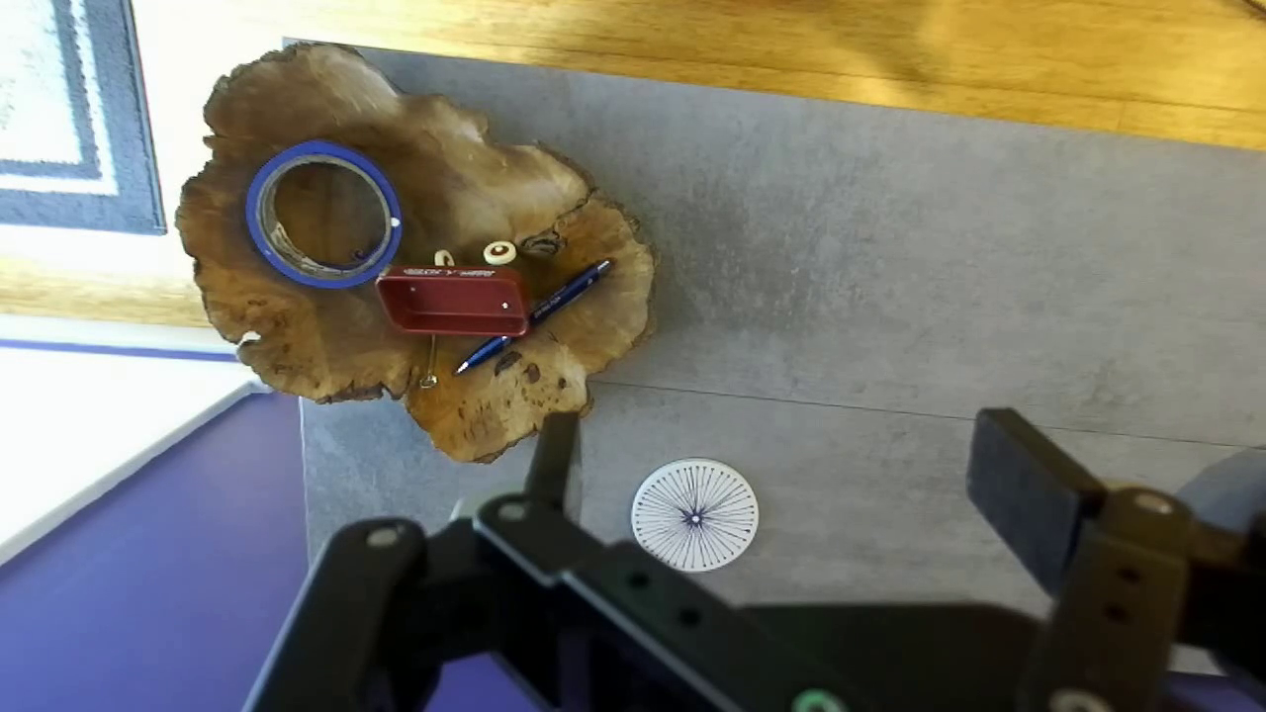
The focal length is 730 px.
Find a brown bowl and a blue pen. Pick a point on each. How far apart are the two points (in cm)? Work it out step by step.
Brown bowl: pixel (297, 331), depth ~ 50.6 cm
Blue pen: pixel (579, 285), depth ~ 49.7 cm
Difference in the image plane ~ 20.0 cm
Depth difference = 50.6 - 49.7 = 0.9 cm
Straight-line distance = sqrt(difference in the image plane**2 + depth difference**2) = sqrt(20.0**2 + 0.9**2) = 20.0 cm
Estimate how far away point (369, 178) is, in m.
0.482
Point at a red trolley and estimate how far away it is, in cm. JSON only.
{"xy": [455, 302], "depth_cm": 48.8}
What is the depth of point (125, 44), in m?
1.272
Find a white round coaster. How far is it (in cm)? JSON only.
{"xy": [695, 514], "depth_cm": 60.9}
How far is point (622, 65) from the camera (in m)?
1.238
